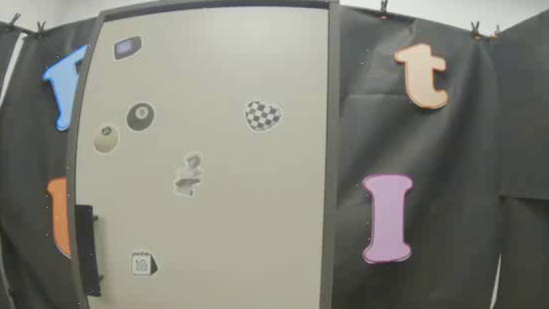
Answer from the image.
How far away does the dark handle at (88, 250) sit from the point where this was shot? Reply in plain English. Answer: From the lens, the dark handle at (88, 250) is about 42.0 cm away.
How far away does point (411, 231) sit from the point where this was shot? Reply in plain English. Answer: From the lens, point (411, 231) is about 101.5 cm away.
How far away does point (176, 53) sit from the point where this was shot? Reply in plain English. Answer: From the lens, point (176, 53) is about 45.4 cm away.
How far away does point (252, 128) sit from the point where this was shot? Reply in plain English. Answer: From the lens, point (252, 128) is about 43.3 cm away.
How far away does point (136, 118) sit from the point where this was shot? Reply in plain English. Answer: From the lens, point (136, 118) is about 44.5 cm away.
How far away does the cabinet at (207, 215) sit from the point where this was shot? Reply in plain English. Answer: From the lens, the cabinet at (207, 215) is about 42.4 cm away.
